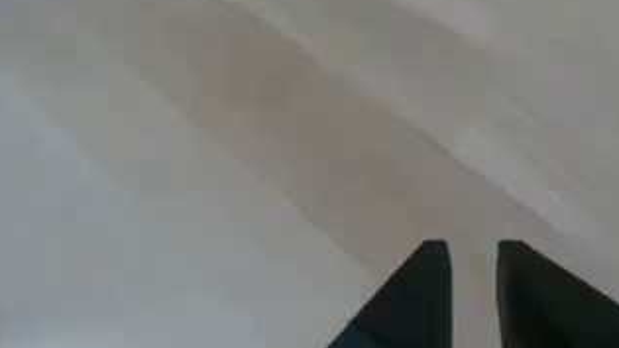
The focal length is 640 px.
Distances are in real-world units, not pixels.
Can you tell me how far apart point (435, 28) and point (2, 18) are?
0.848ft

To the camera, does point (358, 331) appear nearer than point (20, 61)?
Yes

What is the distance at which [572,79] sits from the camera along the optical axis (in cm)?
18.2

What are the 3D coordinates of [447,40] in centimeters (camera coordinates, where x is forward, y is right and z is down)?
(20.8, 4.6, -4.4)

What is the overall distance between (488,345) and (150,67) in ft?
0.620

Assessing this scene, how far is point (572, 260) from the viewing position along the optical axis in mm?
179

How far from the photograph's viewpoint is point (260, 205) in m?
0.253

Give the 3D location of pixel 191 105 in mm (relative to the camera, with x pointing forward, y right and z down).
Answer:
(278, -47, -29)

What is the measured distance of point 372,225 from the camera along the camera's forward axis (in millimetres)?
222

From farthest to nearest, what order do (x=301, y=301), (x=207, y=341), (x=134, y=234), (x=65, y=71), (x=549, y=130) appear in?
(x=65, y=71) → (x=134, y=234) → (x=207, y=341) → (x=301, y=301) → (x=549, y=130)

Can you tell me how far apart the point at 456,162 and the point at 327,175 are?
0.051m

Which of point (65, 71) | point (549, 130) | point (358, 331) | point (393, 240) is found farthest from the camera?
point (65, 71)

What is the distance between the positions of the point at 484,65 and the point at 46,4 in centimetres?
24.1

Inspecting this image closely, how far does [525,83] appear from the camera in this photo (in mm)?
191

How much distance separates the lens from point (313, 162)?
23.9 centimetres

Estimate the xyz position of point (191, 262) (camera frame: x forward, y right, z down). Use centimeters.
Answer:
(27.3, -4.6, 3.6)

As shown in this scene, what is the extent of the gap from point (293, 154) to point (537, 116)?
94 mm

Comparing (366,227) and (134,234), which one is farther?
(134,234)

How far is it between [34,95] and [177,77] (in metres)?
0.102

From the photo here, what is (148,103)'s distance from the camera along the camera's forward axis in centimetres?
29.4

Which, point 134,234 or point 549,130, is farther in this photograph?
point 134,234

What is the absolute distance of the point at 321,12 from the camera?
0.240 meters

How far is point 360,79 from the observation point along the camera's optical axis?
0.228 meters
